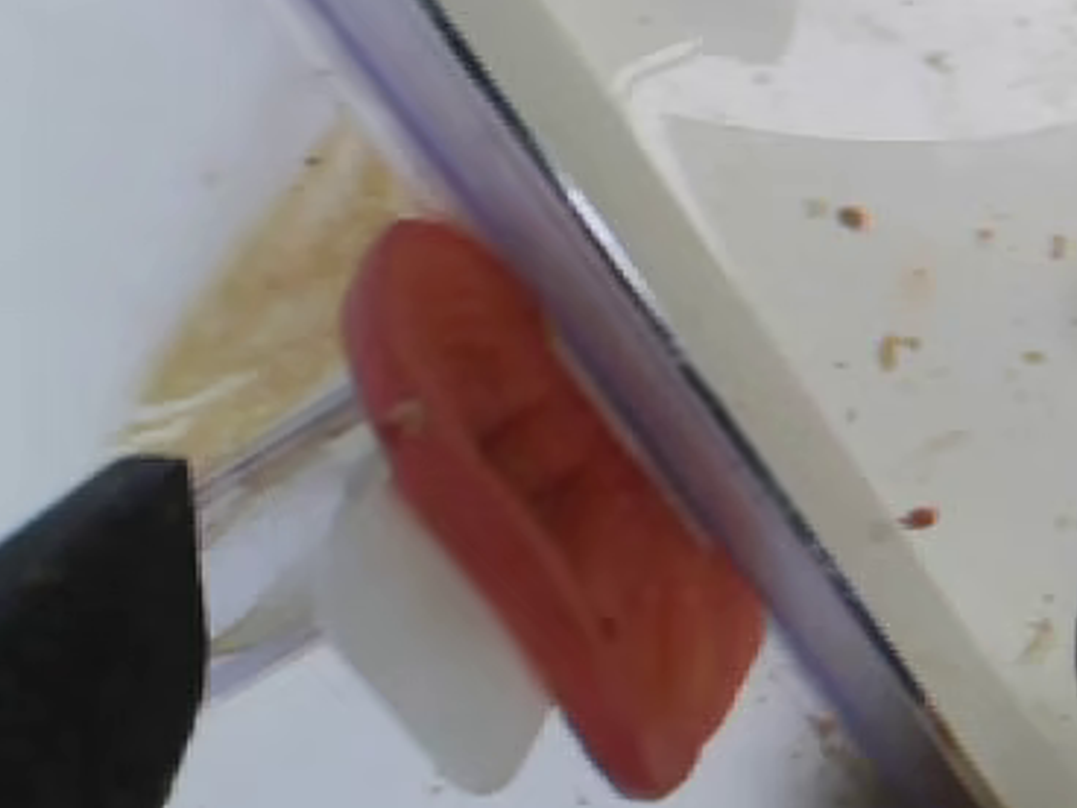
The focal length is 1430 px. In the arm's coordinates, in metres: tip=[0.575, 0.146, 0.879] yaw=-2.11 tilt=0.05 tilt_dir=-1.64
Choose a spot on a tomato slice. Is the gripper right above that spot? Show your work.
Tomato slice: at (627, 613)
Where the gripper would land: (610, 239)
Gap right in the image ≈ 0.001 m
Gap up in the image ≈ -0.041 m
Image right, in the arm's axes = (cos(yaw), sin(yaw)) = (cos(-2.11), sin(-2.11)) = (-0.513, -0.858)
Image up, in the arm's axes = (-sin(yaw), cos(yaw)) = (0.858, -0.513)
Move = gap right × image right + gap up × image up = 0.001 × (-0.513, -0.858) + (-0.041) × (0.858, -0.513) = (-0.036, 0.020) m
Goal = tip + move = (0.575, 0.146) + (-0.036, 0.020) = (0.539, 0.166) m
Length of the move = √((-0.036)² + 0.020²) = 0.041 m
Lined up (within 0.02 m)? 0.041 ≥ 0.02, so no
